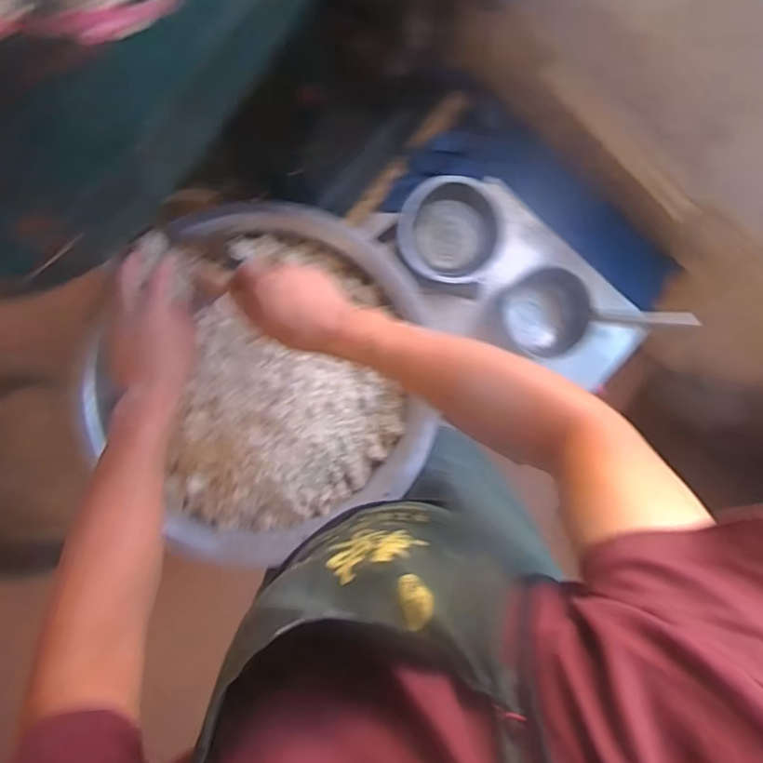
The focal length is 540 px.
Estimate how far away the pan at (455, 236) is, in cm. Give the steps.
Edge pixels: (449, 175), (449, 283)
Actual size ≈ 19.4 cm
Size in the image = 283 - 175 = 108 px
Depth = focal length · actual size / size in the image = 540 · 19.4 / 108 = 97.0 cm
